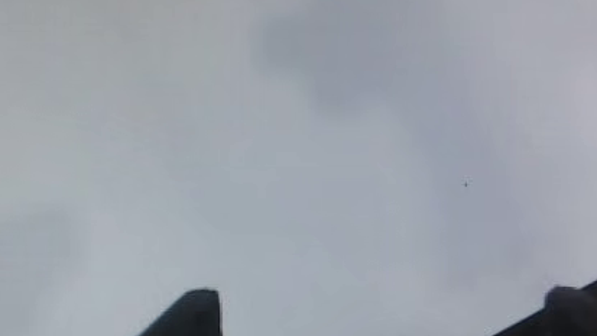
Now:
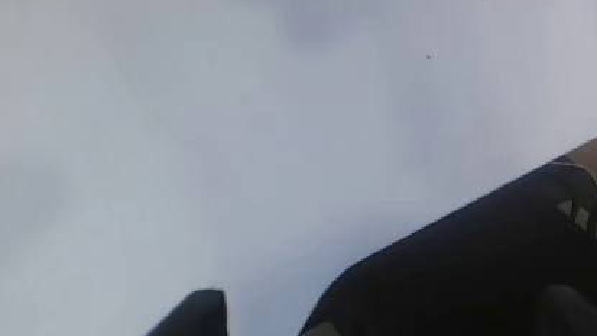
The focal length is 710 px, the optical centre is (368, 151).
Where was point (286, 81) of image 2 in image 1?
[332, 210]
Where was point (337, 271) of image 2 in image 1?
out of view
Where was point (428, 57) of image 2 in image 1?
[466, 184]
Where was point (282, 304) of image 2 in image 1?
out of view
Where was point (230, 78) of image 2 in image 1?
[279, 208]
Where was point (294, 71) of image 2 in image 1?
[338, 200]
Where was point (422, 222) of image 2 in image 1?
out of view
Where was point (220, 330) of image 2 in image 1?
on the gripper
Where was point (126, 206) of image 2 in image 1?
hidden
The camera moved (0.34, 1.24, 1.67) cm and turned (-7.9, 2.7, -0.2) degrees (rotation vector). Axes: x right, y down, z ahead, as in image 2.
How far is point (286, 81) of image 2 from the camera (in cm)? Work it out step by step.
In image 1: (332, 210)
Lens distortion: small
Corrected for the turn = (332, 210) rotated by (7.9, -2.7, 0.2) degrees = (298, 112)
Disparity in y = 112 − 81 = 31 px
Pixels from centre = 112 − 151 = -39 px
Depth = (focal length × move down − pixels from centre × move ahead) ÷ disparity = (710 × 1.24 − (-39) × 1.67) ÷ 31 = (880.4 − (-65.13)) ÷ 31 = 945.53 ÷ 31 = 30.5 cm
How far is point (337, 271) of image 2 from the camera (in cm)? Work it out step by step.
In image 1: out of view, so can't triangulate
Depth by eye ≈ 31.9 cm
